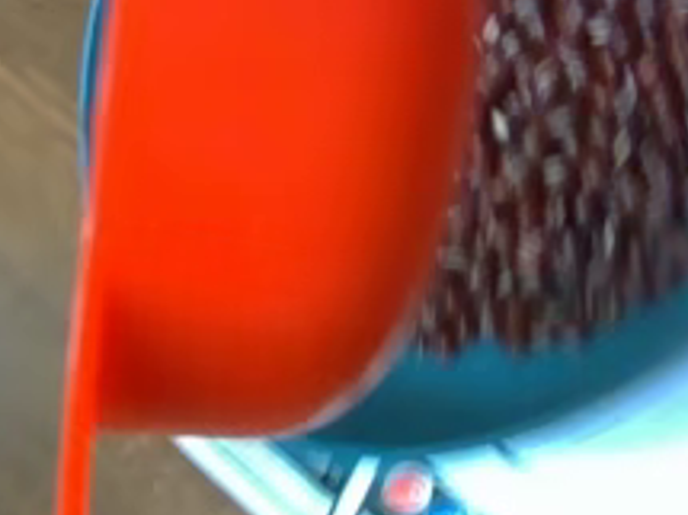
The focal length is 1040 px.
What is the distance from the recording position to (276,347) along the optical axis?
0.331ft

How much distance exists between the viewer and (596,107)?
0.23 m

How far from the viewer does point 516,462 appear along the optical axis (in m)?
0.26

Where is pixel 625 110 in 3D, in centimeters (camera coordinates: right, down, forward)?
(5.4, -2.9, 23.3)

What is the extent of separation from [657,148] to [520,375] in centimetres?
5.2

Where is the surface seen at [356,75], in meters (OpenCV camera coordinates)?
(0.001, -0.016, 0.099)

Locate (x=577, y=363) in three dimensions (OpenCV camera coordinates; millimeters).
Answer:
(46, 22, 230)

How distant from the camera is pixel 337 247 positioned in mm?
100

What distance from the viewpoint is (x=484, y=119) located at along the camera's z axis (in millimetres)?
245

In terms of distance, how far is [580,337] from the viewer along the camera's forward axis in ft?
0.76

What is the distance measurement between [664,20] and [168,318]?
0.17m

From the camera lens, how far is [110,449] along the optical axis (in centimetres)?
37.0

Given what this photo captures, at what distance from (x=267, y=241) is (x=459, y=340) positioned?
151 millimetres

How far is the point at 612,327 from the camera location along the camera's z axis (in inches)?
9.06

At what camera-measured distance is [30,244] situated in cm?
41.4
